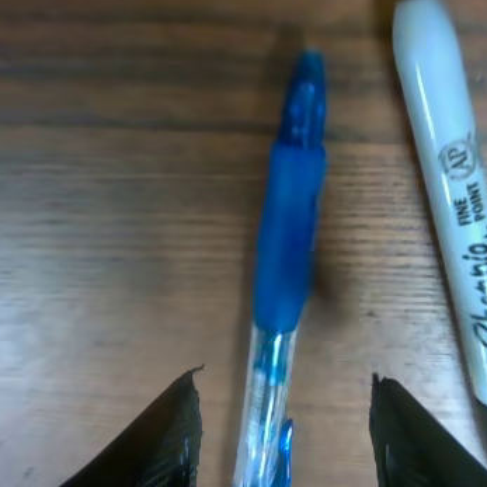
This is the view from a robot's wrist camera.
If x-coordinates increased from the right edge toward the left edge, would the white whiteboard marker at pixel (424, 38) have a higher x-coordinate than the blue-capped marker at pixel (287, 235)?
no
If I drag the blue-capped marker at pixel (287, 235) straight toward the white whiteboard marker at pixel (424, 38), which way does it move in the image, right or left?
right
